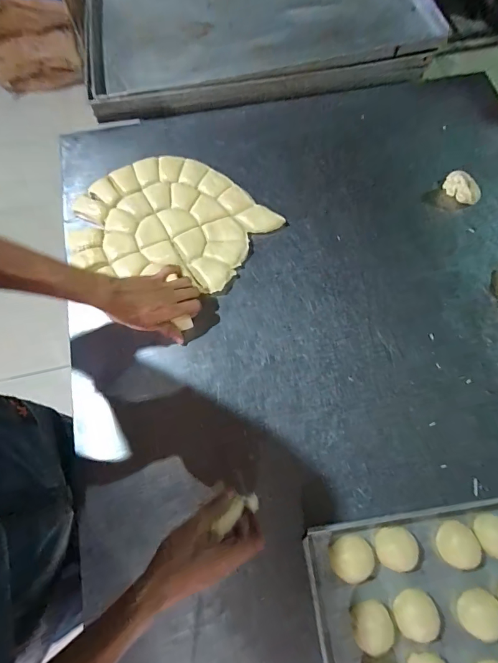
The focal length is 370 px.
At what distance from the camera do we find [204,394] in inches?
21.96

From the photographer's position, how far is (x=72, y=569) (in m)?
0.50

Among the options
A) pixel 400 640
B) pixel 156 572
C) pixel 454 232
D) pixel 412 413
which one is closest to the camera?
pixel 156 572

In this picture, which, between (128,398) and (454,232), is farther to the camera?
(454,232)

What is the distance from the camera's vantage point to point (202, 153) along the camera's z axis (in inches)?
26.76

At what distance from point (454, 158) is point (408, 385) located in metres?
0.45

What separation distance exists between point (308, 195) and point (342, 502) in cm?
51.7

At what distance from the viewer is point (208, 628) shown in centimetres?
45.9

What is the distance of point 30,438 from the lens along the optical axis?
1.619 feet

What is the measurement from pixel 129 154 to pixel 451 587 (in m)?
0.84

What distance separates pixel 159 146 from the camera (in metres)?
0.68

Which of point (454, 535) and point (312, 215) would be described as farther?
point (312, 215)

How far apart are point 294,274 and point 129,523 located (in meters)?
0.45

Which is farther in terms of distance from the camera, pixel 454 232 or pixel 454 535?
pixel 454 232

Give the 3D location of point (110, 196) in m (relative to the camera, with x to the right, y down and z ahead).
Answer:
(-0.242, -0.236, 0.640)

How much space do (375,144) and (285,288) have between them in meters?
0.36

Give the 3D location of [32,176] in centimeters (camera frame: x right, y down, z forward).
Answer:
(-99.8, -71.5, 168.2)

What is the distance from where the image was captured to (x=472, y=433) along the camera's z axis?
0.53 meters

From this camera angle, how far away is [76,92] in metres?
1.79

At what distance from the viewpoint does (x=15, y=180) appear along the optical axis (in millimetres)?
1668

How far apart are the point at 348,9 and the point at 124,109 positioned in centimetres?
51.5

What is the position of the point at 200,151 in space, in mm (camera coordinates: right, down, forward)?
(-91, -336, 681)

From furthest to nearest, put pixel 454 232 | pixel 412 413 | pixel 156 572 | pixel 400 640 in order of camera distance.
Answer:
pixel 454 232 > pixel 412 413 > pixel 400 640 > pixel 156 572
